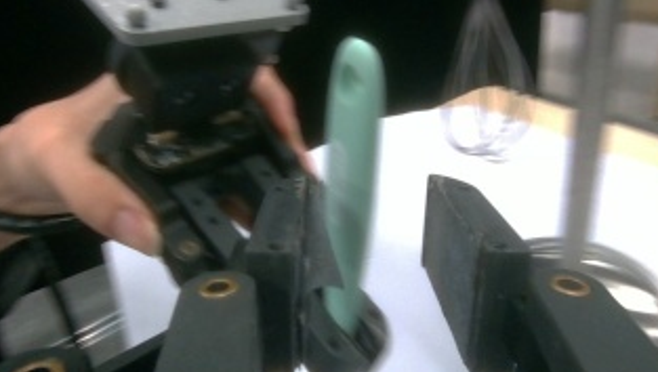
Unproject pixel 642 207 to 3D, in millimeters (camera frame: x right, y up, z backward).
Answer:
(279, -19, -405)

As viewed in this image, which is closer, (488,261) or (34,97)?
(488,261)

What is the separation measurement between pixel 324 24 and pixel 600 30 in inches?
36.86

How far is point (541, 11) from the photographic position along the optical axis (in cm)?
147.6

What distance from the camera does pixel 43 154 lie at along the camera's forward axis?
190 millimetres

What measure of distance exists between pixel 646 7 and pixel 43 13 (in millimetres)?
1680

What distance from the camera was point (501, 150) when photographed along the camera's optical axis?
513 mm

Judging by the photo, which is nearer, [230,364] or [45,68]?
[230,364]

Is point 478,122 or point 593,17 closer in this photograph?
point 593,17

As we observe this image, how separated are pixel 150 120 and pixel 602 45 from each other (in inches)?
8.59

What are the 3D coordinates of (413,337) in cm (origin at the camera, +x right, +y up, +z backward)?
(6.3, -11.3, -34.3)

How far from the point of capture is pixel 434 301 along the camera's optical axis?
0.37m

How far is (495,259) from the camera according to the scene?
0.07 meters

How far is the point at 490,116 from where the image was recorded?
57.4 centimetres

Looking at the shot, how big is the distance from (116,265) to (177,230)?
350mm

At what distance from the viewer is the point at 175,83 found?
0.17m

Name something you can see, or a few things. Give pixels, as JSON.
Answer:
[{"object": "wooden-handled whisk", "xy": [482, 89]}, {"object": "mint-green handle", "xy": [352, 173]}]

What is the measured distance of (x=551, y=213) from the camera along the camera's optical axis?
0.42 meters
